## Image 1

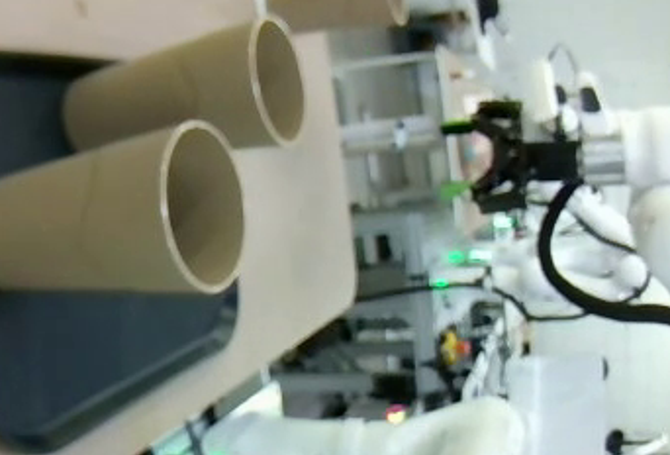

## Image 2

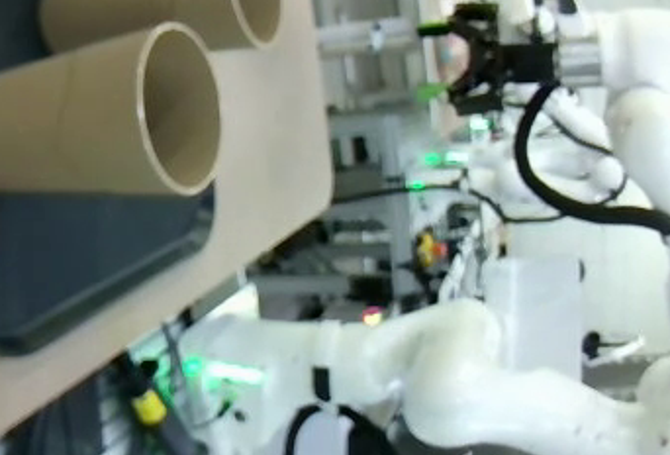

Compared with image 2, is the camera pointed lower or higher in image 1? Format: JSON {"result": "higher"}
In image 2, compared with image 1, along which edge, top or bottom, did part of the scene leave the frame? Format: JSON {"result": "top"}
